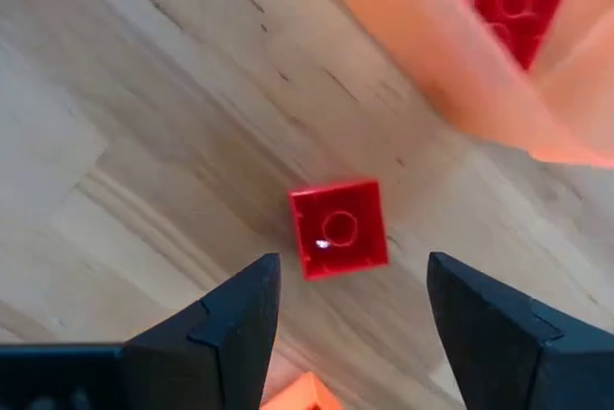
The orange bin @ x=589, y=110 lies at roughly 6.5 inches from the camera.
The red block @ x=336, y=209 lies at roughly 5.3 inches from the camera.
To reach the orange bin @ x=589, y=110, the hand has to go right.
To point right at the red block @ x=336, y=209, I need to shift 0.2 inches to the left and 0.3 inches up.
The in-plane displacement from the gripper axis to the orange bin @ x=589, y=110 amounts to 4.3 inches to the right and 1.5 inches up.
